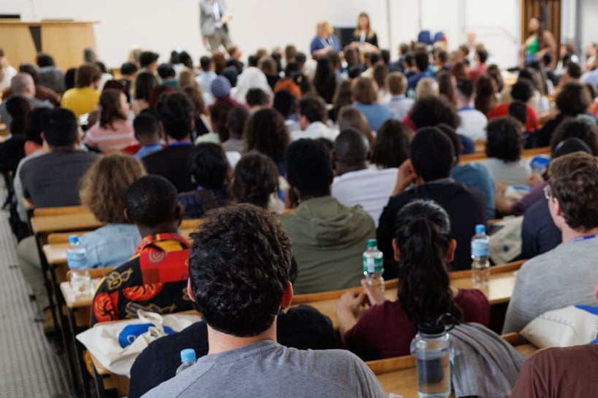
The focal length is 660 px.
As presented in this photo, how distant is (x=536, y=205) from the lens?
3.14 metres

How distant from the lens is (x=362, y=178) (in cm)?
387

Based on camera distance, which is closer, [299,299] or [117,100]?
[299,299]

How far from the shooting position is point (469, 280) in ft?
9.64

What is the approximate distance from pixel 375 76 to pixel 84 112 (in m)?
3.53

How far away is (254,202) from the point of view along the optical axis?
3231 millimetres

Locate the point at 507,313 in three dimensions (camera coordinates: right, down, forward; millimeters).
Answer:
(763, 419, 2423)

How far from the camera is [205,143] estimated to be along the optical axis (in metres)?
3.68

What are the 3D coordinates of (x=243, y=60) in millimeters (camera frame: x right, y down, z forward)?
(-1233, -3090, 14777)

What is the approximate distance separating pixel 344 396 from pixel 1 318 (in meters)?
3.66

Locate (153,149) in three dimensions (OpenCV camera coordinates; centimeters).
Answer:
(-100, -34, 457)

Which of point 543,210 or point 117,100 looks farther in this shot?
point 117,100

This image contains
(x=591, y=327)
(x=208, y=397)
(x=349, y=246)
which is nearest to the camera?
(x=208, y=397)

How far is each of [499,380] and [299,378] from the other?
0.90m

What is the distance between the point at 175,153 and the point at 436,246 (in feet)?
8.46

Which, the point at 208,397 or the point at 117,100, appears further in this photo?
the point at 117,100

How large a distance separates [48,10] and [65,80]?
4879 millimetres

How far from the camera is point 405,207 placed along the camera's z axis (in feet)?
8.24

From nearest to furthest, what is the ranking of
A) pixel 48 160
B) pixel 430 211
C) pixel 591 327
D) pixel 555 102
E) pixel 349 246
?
pixel 591 327 → pixel 430 211 → pixel 349 246 → pixel 48 160 → pixel 555 102

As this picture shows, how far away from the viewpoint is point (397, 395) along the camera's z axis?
6.49 feet

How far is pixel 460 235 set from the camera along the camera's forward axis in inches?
128

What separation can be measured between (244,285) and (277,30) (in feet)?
47.3

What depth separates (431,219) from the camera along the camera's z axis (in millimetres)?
2431
